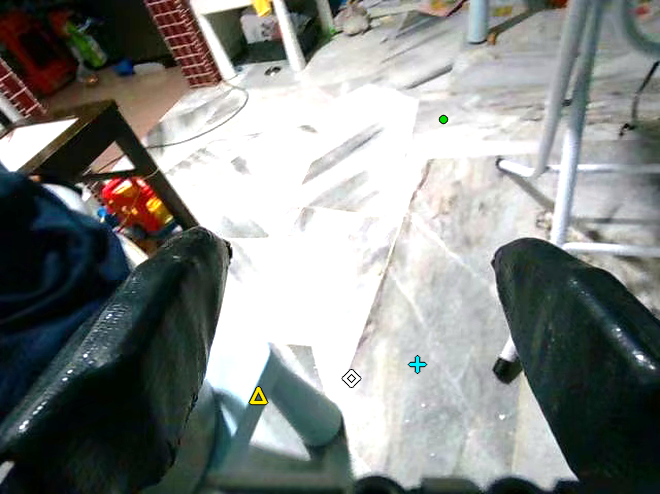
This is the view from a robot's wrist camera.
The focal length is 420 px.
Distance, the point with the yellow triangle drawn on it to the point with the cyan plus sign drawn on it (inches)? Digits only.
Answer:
14.0
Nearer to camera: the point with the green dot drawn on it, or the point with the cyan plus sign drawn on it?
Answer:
point with the cyan plus sign drawn on it
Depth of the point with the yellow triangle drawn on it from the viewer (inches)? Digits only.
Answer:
21.1
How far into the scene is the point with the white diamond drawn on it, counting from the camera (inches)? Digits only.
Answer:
31.4
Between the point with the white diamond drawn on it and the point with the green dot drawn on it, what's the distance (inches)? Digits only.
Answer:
33.4
